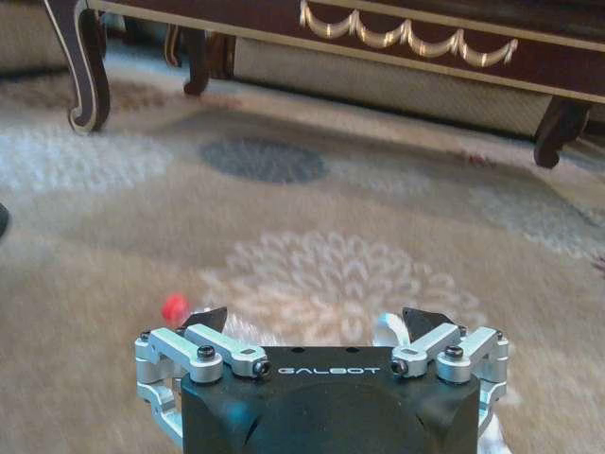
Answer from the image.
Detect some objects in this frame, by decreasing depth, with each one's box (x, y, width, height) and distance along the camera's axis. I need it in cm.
dark wooden coffee table: [44, 0, 561, 167]; 74.3 cm
red ball: [162, 293, 28, 34]; 42.3 cm

